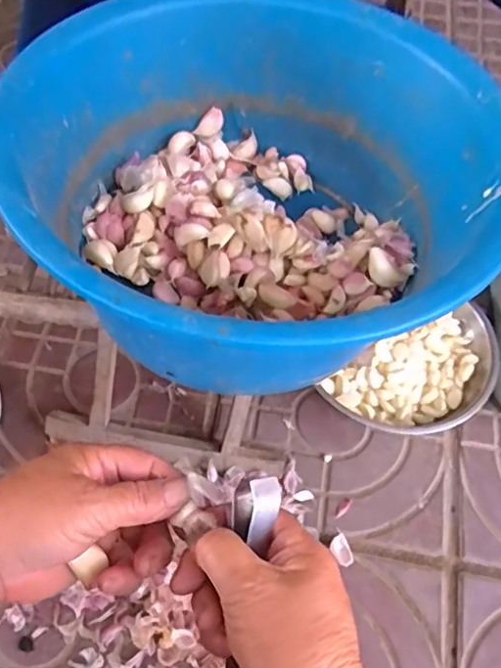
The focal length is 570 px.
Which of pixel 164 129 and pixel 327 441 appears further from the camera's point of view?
pixel 327 441

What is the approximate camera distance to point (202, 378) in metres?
0.406

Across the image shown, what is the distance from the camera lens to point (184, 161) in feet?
1.715

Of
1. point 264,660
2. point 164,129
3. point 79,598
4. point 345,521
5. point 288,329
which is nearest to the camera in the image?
point 264,660

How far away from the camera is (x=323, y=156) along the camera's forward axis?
1.826ft

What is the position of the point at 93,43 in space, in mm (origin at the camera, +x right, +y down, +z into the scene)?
(-121, -218, 450)

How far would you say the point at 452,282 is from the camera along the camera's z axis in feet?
1.110

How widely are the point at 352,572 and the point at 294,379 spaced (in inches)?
13.90

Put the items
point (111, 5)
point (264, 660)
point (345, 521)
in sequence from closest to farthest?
point (264, 660) → point (111, 5) → point (345, 521)

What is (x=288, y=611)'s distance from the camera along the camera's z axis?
0.734 ft

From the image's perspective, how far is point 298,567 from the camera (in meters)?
0.243

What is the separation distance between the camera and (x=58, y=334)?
0.774 m

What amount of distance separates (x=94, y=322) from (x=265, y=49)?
0.276 metres

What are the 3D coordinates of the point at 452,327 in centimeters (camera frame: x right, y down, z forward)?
(26.2, -0.4, 79.0)

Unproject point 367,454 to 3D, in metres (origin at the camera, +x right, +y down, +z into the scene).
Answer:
(0.148, 0.157, 0.737)

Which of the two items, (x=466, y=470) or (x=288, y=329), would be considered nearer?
(x=288, y=329)

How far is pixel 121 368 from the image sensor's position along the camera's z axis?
755 millimetres

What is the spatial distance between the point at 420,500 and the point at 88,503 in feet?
1.844

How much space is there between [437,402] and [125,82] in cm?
50.9

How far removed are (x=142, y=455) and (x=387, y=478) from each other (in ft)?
1.670

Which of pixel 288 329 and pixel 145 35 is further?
pixel 145 35

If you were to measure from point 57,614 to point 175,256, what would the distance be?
41.9 cm

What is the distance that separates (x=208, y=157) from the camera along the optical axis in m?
0.547
